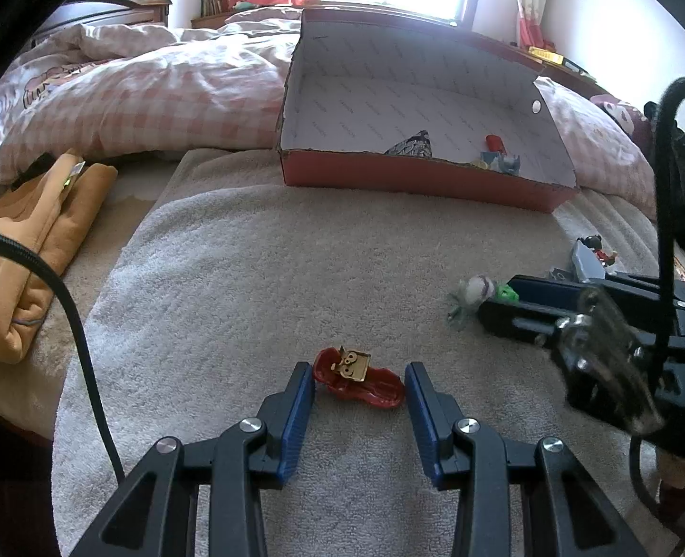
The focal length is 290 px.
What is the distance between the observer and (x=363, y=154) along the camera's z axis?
0.190 metres

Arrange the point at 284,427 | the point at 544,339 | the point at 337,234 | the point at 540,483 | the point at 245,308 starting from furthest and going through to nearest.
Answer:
1. the point at 337,234
2. the point at 245,308
3. the point at 544,339
4. the point at 284,427
5. the point at 540,483

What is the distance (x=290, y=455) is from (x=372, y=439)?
0.049 metres

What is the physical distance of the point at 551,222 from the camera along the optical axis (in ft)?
0.774

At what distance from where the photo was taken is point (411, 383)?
0.103m

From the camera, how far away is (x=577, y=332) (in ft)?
0.264

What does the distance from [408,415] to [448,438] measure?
5.0cm

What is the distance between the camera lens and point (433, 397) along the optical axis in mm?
89

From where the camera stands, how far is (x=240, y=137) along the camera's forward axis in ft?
0.828

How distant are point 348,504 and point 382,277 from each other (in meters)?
0.122

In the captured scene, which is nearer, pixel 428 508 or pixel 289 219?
pixel 428 508

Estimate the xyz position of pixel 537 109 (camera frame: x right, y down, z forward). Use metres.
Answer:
(0.228, -0.209, 0.248)

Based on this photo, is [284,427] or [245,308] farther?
[245,308]

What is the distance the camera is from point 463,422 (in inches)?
2.92

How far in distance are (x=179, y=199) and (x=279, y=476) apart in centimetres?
22.4

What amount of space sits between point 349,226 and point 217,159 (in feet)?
0.524

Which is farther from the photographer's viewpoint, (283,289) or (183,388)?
(283,289)

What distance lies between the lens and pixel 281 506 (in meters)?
0.088

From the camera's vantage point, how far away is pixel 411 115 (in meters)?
0.265

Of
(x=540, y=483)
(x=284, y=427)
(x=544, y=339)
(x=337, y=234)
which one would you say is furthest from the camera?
(x=337, y=234)

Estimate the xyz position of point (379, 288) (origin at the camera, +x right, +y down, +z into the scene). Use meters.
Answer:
(0.021, 0.006, 0.164)

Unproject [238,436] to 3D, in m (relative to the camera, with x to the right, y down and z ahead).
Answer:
(-0.030, 0.044, 0.070)

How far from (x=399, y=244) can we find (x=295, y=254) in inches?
2.68
